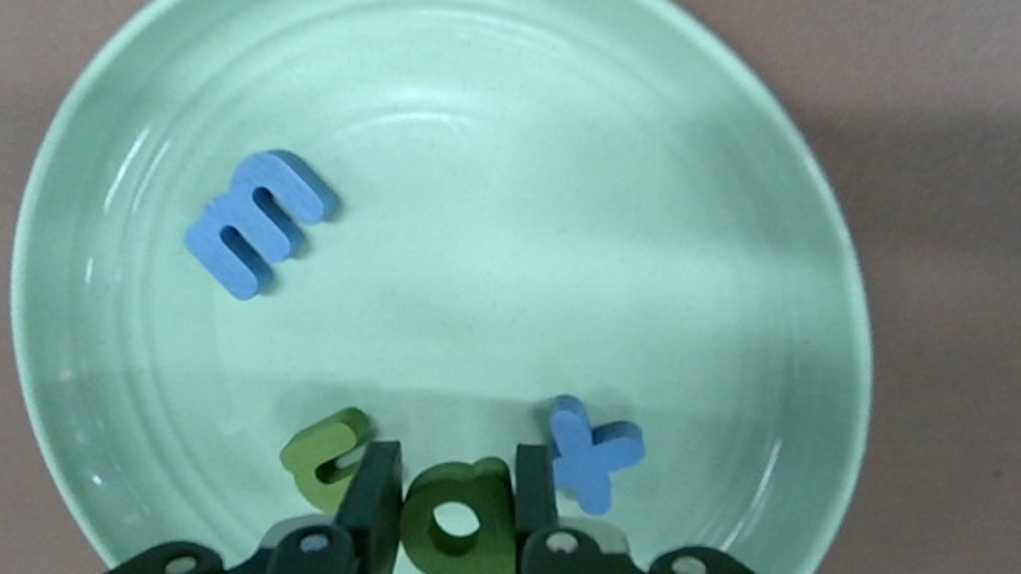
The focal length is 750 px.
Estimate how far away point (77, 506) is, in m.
0.19
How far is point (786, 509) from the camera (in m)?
0.17
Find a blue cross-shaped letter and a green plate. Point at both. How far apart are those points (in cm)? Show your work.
Blue cross-shaped letter: pixel (587, 454), depth ≈ 18.2 cm
Green plate: pixel (587, 215), depth ≈ 17.7 cm
Difference across the image ≈ 5.9 cm
Depth difference = 18.2 - 17.7 = 0.5 cm
Total distance = √(difference across the image² + depth difference²) = √(5.9² + 0.5²) = 5.9 cm
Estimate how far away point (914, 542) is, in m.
0.19
